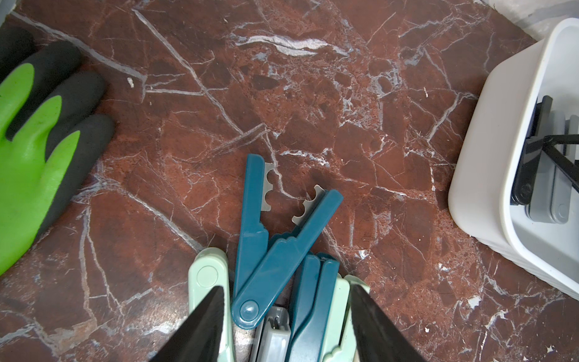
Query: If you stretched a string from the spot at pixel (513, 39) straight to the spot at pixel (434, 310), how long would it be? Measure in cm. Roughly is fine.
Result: 37 cm
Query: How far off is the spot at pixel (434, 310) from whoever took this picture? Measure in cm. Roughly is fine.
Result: 26 cm
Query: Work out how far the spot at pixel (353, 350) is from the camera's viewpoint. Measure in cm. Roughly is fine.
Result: 20 cm
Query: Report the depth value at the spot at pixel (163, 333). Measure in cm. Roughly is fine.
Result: 18 cm
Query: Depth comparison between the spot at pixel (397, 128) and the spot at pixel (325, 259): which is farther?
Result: the spot at pixel (397, 128)
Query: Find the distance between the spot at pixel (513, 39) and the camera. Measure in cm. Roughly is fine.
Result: 30 cm
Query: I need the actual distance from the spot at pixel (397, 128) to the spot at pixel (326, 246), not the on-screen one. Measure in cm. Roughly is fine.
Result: 16 cm
